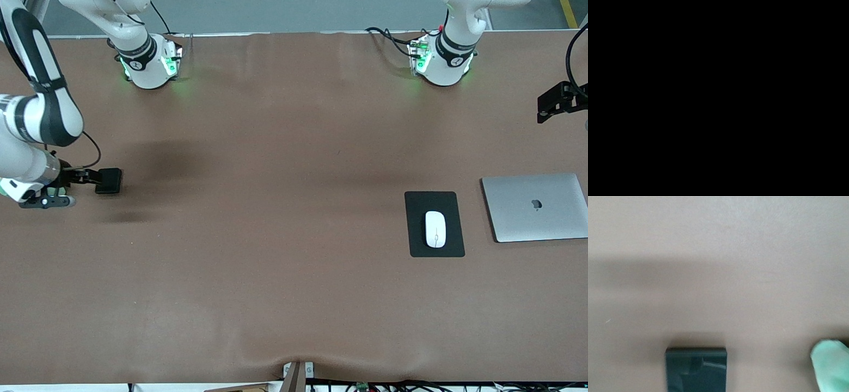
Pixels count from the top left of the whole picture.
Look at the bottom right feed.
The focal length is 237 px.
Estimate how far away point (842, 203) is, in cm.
22.9
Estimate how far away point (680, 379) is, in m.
0.28
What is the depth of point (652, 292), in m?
0.26
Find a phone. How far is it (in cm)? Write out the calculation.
Pixel: (696, 379)
Opposite edges: (666, 379), (726, 379)
Apparent size = 726 − 666 = 60 px
True size ≈ 6.9 cm
Distance = focal length × true size ÷ apparent size = 237 × 6.9 ÷ 60 = 27.3 cm
